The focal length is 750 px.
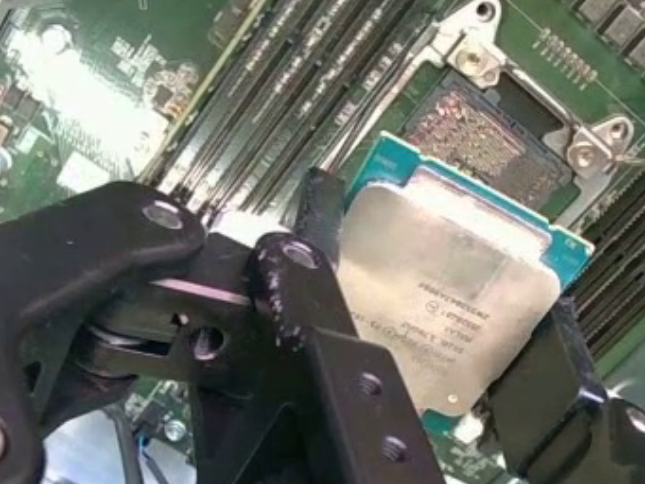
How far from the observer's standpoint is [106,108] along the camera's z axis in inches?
9.39

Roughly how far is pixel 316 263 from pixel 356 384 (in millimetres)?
32

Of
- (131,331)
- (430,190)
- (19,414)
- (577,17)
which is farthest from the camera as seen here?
(577,17)

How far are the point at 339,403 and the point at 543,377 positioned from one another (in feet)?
0.22

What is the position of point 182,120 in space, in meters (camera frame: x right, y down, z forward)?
(-0.042, -0.037, 0.237)

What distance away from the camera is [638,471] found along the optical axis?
0.10 m

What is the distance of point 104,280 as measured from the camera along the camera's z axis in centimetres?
9.1

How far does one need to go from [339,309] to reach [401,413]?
0.02m

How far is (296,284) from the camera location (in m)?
0.10

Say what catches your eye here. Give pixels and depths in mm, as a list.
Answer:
- cpu [453,278]: 132 mm

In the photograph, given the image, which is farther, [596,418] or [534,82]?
[534,82]

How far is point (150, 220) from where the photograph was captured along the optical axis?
4.11 inches

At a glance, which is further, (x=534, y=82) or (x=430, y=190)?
(x=534, y=82)

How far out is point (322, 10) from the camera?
8.74 inches

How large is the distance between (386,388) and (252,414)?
0.88 inches

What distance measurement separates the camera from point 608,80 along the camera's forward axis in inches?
8.89

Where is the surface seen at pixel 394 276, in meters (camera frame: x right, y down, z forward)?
(0.013, 0.006, 0.133)

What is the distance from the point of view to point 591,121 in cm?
23.1
